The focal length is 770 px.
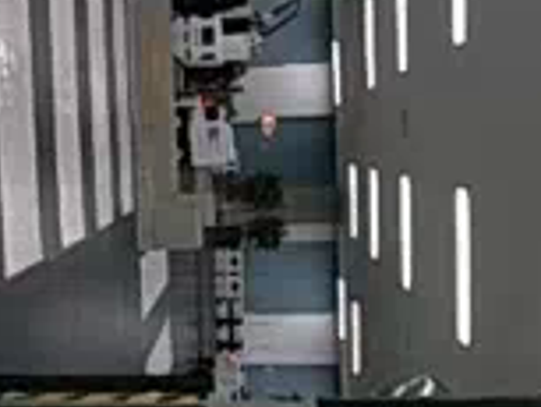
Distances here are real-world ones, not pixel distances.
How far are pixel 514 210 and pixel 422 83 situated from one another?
2.868 meters

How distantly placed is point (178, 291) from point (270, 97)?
483.4cm

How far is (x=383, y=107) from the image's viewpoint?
10.210 meters

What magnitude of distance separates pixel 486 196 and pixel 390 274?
12.885ft

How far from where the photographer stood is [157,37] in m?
7.367

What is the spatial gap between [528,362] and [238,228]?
28.381 feet

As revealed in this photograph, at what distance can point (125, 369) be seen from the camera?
5923mm

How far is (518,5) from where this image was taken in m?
5.210

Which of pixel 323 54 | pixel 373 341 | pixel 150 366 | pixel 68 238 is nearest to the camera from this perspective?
pixel 68 238

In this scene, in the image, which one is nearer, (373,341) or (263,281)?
(373,341)

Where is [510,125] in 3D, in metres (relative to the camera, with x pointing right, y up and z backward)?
(1.501, 0.501, -5.364)

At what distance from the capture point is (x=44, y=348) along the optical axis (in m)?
3.642

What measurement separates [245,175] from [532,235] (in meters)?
8.770

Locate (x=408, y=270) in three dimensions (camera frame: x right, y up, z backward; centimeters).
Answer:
(141.7, -72.4, -870.9)

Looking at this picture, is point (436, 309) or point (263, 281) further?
point (263, 281)

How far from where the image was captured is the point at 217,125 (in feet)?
30.945

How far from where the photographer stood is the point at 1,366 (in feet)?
9.950

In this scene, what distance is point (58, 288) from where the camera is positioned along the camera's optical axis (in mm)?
3928

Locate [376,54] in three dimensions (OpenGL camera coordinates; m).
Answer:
(1.311, 1.934, -10.488)

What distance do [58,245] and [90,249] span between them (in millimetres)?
817

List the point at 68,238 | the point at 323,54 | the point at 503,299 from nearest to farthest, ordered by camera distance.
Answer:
the point at 68,238 < the point at 503,299 < the point at 323,54

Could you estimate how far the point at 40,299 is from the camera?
3.615 metres

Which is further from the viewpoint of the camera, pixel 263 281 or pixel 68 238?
pixel 263 281
